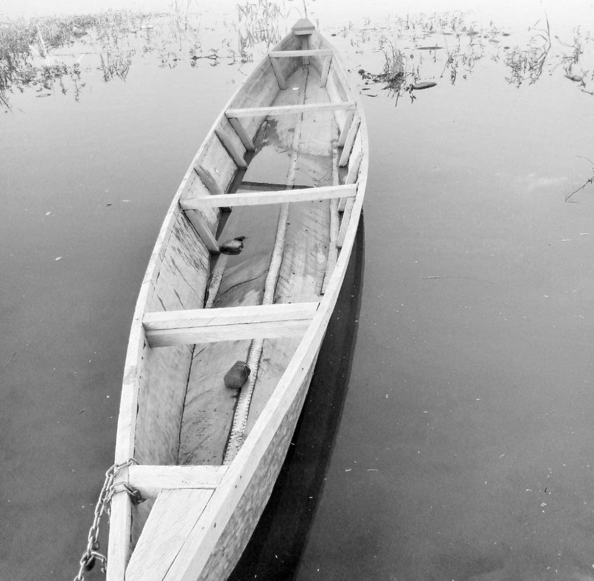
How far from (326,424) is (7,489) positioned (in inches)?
83.8

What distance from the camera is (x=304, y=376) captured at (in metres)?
2.30

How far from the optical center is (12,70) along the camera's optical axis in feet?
33.1

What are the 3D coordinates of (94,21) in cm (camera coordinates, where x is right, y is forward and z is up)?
(-664, 1400, 882)

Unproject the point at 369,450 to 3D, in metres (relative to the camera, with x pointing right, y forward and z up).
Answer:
(0.49, 2.90, -1.09)

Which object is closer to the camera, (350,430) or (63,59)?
(350,430)

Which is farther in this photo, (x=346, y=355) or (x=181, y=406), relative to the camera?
(x=346, y=355)

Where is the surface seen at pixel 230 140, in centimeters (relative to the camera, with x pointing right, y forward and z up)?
(-84, 539, 190)

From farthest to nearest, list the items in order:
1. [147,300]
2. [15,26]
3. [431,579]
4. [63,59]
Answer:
[15,26], [63,59], [147,300], [431,579]

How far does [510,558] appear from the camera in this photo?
2.36m

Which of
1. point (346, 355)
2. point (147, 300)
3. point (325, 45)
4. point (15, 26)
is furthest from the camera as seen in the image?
point (15, 26)

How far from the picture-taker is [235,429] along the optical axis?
2.50m

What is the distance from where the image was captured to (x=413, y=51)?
1020cm

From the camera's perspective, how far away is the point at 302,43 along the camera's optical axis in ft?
27.0

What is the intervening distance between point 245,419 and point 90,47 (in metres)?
13.1

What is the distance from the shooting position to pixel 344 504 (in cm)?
262

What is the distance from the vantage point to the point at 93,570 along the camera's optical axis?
239cm

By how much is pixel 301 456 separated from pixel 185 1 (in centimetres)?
1977

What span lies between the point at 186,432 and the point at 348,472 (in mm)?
1077

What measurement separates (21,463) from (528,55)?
11580 millimetres

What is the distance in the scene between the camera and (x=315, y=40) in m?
7.97

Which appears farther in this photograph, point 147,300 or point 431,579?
point 147,300

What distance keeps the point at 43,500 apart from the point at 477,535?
2646 millimetres
